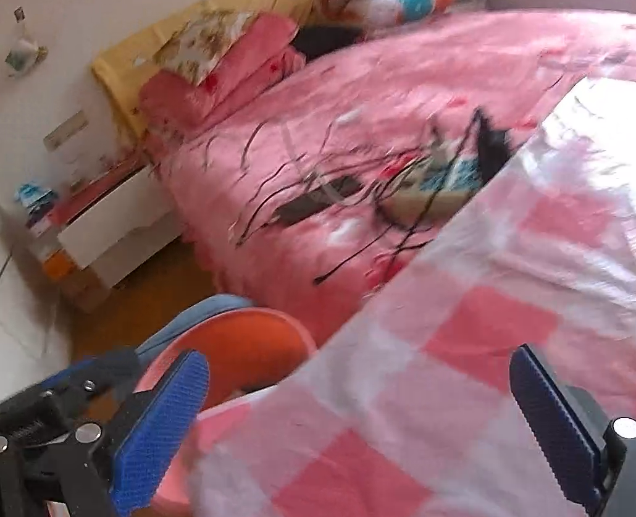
> Give me the range from the camera to pixel [381, 320]. Tell me briefly.
In this image, the depth of pixel [381, 320] is roughly 8.7 inches.
> Which is nearer in depth, pixel [205, 46] or pixel [130, 266]? Tell me briefly.
Between pixel [205, 46] and pixel [130, 266], the one closer to the camera is pixel [205, 46].
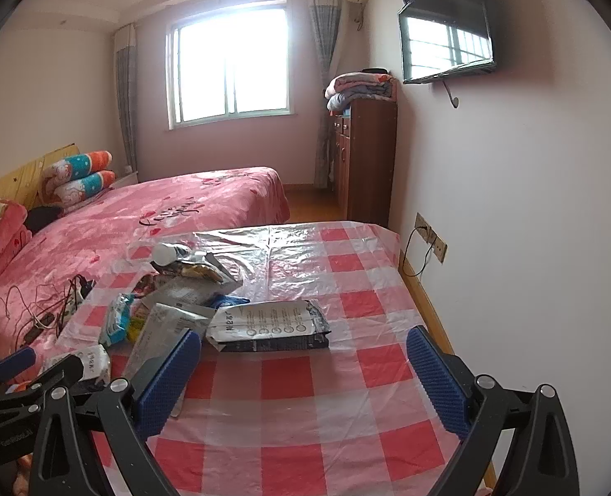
> Give me the range from the camera to pixel [233, 456]. Tell me briefly.
In this image, the depth of pixel [233, 456] is roughly 6.8 inches.
> Which is nearer in depth, pixel [484, 151] or pixel [111, 304]? Tell me briefly.
Between pixel [484, 151] and pixel [111, 304], the one closer to the camera is pixel [111, 304].
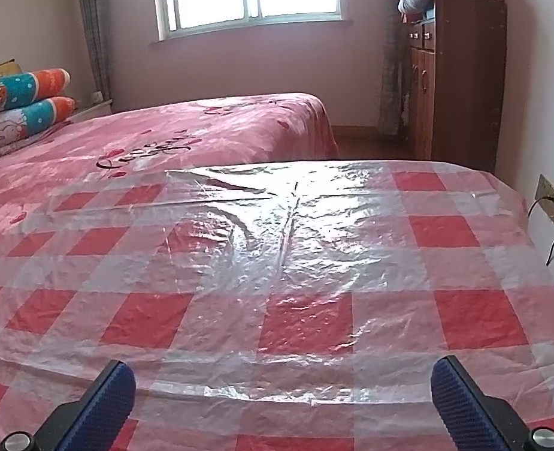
> Give me the range from the camera to pixel [69, 39]. Tell me briefly.
In this image, the depth of pixel [69, 39] is roughly 98.6 inches.
> Which is nearer in depth, pixel [100, 53] or pixel [296, 105]? Tell me briefly.
Between pixel [100, 53] and pixel [296, 105], the one closer to the camera is pixel [296, 105].
